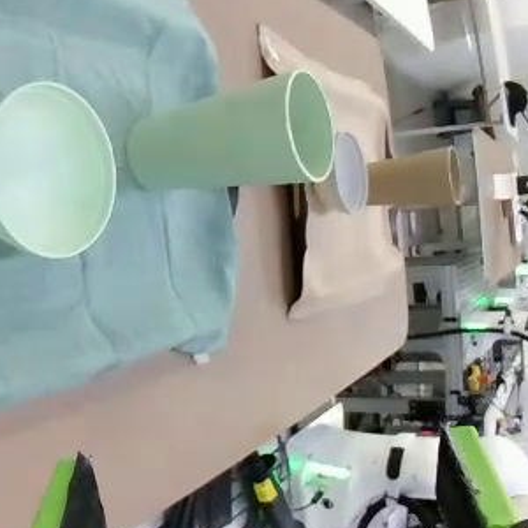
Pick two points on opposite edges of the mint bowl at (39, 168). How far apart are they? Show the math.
Actual size ≈ 12.4 cm
Opposite edges: (41, 81), (41, 256)
Size in pixels = 256 − 81 = 175 px
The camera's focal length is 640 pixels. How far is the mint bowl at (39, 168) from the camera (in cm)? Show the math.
Depth = focal length × actual size ÷ size in pixels = 640 × 12.4 ÷ 175 = 45.3 cm
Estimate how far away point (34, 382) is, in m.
0.470
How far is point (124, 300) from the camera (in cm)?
56.5
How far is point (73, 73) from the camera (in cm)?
52.9
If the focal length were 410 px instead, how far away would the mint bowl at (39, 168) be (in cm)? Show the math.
Depth = focal length × actual size ÷ size in pixels = 410 × 12.4 ÷ 175 = 29.1 cm
